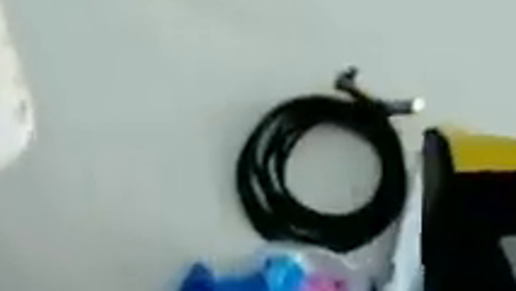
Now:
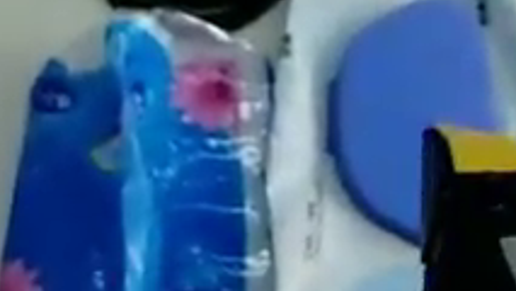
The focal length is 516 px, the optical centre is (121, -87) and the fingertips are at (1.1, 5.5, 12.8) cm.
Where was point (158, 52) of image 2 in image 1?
[302, 279]
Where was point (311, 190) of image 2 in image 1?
out of view
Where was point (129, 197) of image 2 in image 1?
out of view
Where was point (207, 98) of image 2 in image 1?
out of view
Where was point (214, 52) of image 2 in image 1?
[336, 273]
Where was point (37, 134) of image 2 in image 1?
out of view
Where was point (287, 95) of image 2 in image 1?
out of view
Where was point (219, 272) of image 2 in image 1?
out of view
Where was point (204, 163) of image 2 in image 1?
out of view
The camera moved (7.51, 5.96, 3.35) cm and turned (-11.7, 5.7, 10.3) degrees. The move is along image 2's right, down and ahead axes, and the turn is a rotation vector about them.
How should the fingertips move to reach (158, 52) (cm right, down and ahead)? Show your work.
Same point in image 1: (302, 279)
Lens distortion: too large to triangulate
Depth ~ 18.9 cm
Right of the camera = (x - centre x) * depth / focal length = (158 - 121) * 18.9 / 516 = 1.4 cm
Down from the camera = (y - centre y) * depth / focal length = (52 - (-87)) * 18.9 / 516 = 5.1 cm
From the fingertips = (right, down, depth) - fingertips = (1.4, 5.1, 18.9) - (1.1, 5.5, 12.8) = (0.3, -0.4, 6.1) cm
Between the fingers? no
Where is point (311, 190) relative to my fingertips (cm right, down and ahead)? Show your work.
Same point in image 1: out of view, so can't triangulate
Depth ~ 15.3 cm
Right of the camera ~ 6.7 cm
Down from the camera ~ 9.7 cm
From the fingertips = (right, down, depth) - fingertips = (6.7, 9.7, 15.3) - (1.1, 5.5, 12.8) = (5.6, 4.2, 2.5) cm
Between the fingers? no
